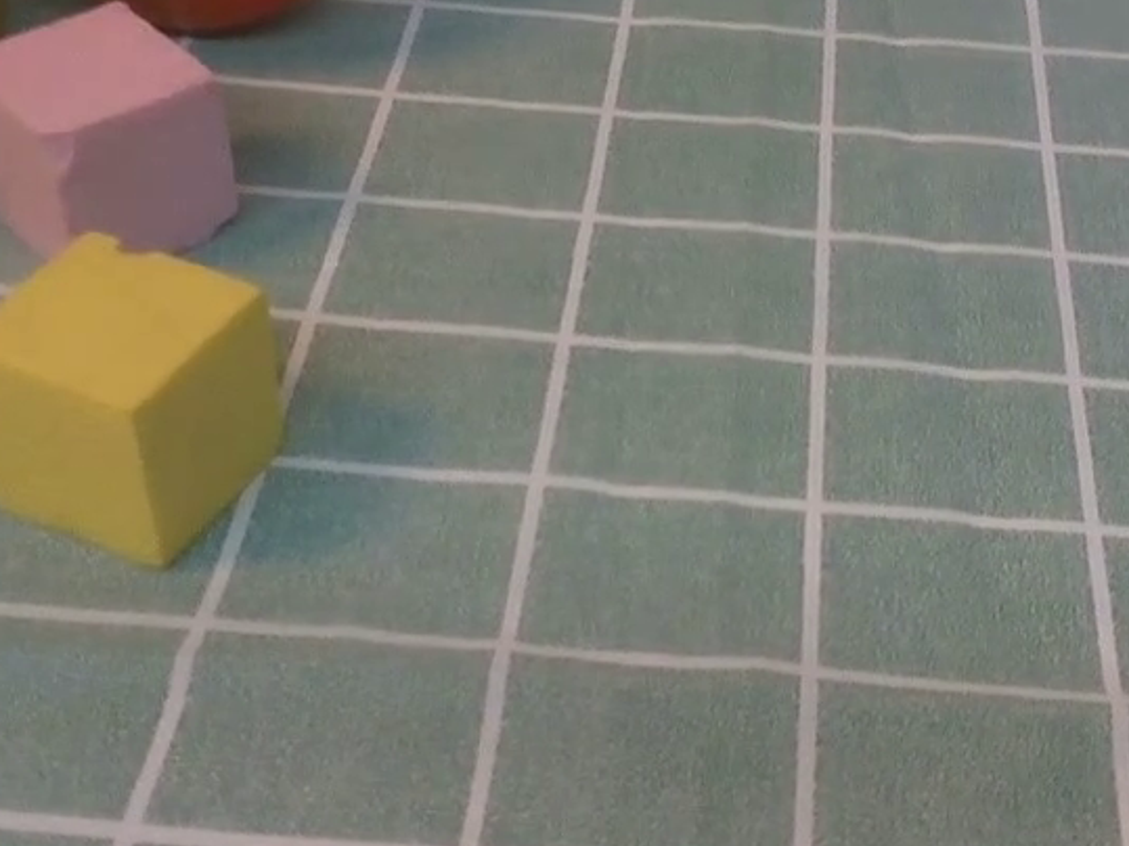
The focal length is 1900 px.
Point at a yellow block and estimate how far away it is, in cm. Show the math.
Position in the image: (112, 369)
Endpoints: (64, 532), (169, 256)
Size in the image = sqrt((169 - 64)^2 + (532 - 256)^2) = 295 px
Actual size ≈ 4.8 cm
Distance = focal length * actual size / size in the image = 1900 * 4.8 / 295 = 30.9 cm
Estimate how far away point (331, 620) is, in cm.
30.2
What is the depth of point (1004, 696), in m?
0.297
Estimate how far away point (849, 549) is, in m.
0.319
